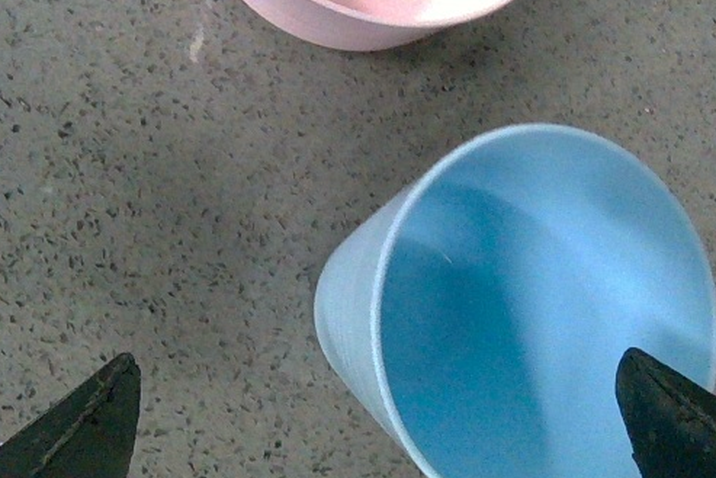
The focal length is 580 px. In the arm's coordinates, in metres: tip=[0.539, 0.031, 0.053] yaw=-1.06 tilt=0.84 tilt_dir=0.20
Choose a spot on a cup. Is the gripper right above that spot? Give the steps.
Cup: pixel (481, 310)
Spot straight below the gripper: (374, 367)
Error right in the image: about 0.065 m
Error up in the image: about 0.022 m
Image right, in the arm's axes = (cos(yaw), sin(yaw)) = (cos(-1.06), sin(-1.06)) = (0.489, -0.872)
Image up, in the arm's axes = (-sin(yaw), cos(yaw)) = (0.872, 0.489)
Move = error right * image right + error up * image up = 0.065 * (0.489, -0.872) + 0.022 * (0.872, 0.489) = (0.051, -0.046) m
Target = tip + move = (0.539, 0.031) + (0.051, -0.046) = (0.590, -0.015) m
Distance to move = sqrt(0.051^2 + (-0.046)^2) = 0.069 m
Lined up (within 0.02 m)? 0.069 >= 0.02, so no
